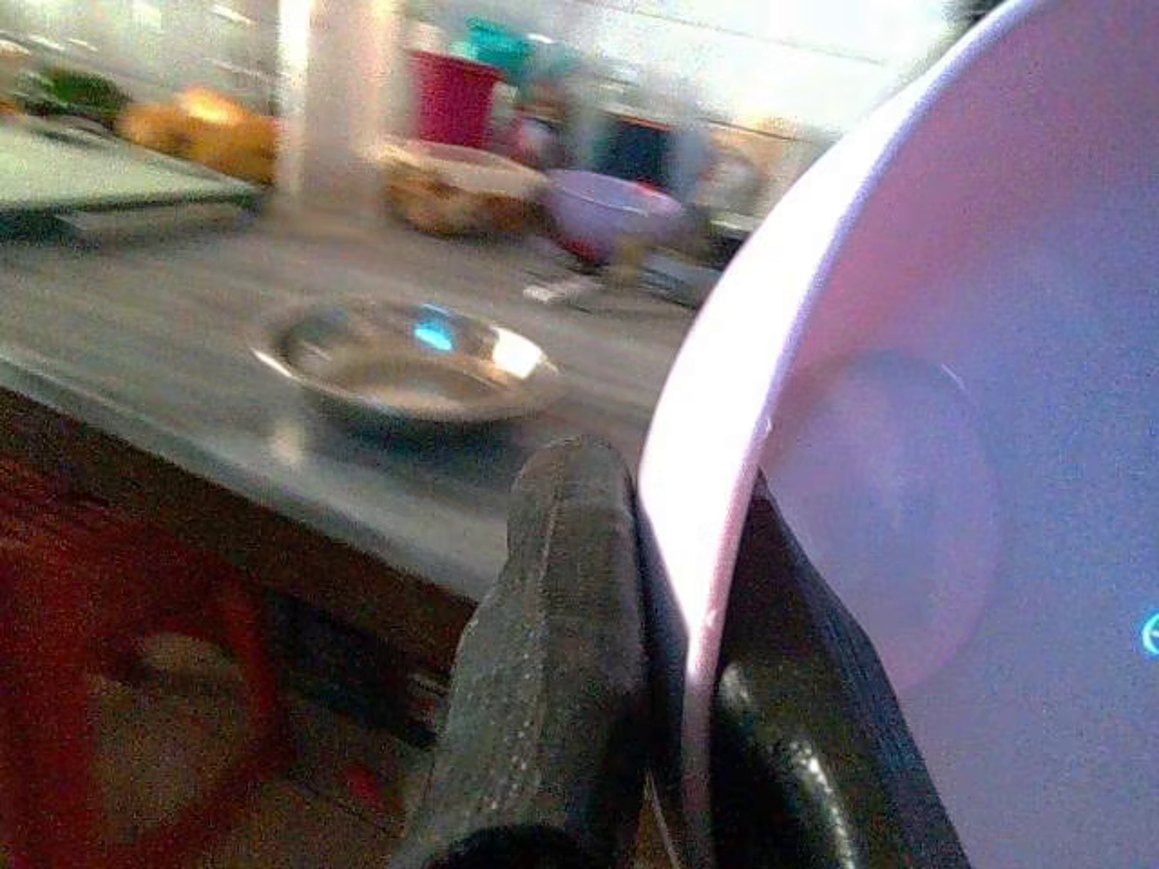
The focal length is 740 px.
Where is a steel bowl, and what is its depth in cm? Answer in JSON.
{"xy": [375, 362], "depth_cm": 35.9}
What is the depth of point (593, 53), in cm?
82.2
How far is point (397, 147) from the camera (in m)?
0.643
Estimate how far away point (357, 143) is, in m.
0.574
